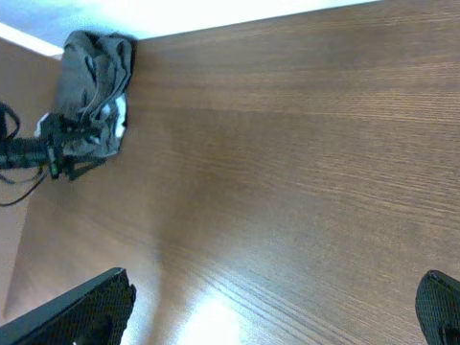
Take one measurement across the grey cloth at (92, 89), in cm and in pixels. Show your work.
Actual size ≈ 26.6 cm
Edges: (83, 155), (100, 35)
Apparent size = √((100 - 83)² + (155 - 35)²) = 121 px
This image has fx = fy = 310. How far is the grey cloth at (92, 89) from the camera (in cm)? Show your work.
Distance from the camera = focal length · actual size / apparent size = 310 · 26.6 / 121 = 68.1 cm
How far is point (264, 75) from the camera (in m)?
0.468
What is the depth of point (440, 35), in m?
0.333
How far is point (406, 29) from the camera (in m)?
0.354
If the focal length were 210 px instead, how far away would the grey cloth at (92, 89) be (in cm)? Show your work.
Distance from the camera = focal length · actual size / apparent size = 210 · 26.6 / 121 = 46.2 cm
